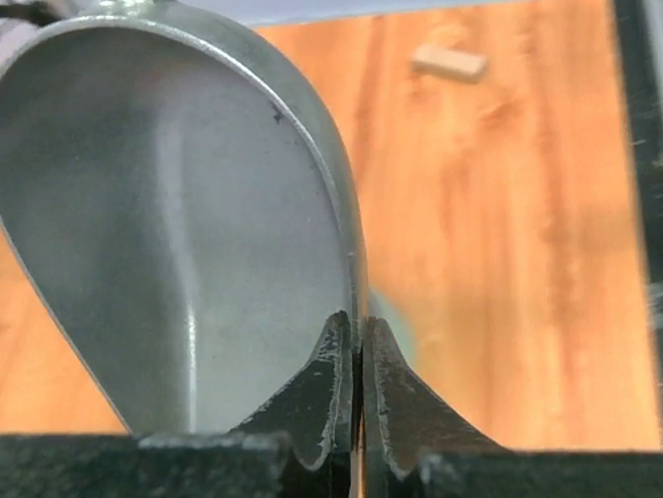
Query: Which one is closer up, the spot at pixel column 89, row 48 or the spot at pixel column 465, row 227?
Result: The spot at pixel column 89, row 48, I think.
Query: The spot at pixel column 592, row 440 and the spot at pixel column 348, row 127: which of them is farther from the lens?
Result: The more distant is the spot at pixel column 348, row 127.
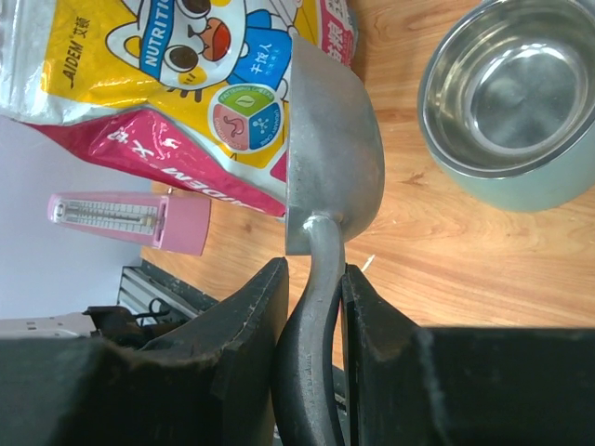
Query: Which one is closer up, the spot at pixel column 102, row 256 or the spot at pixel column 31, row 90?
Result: The spot at pixel column 31, row 90, I think.
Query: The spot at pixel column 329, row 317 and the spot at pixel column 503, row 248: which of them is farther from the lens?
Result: The more distant is the spot at pixel column 503, row 248.
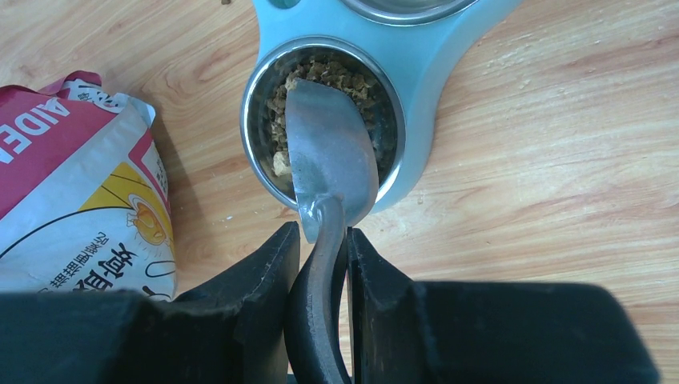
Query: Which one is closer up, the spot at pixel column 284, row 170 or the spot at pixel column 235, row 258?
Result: The spot at pixel column 284, row 170, I think.
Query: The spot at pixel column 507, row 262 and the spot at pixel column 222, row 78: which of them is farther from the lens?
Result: The more distant is the spot at pixel column 222, row 78.
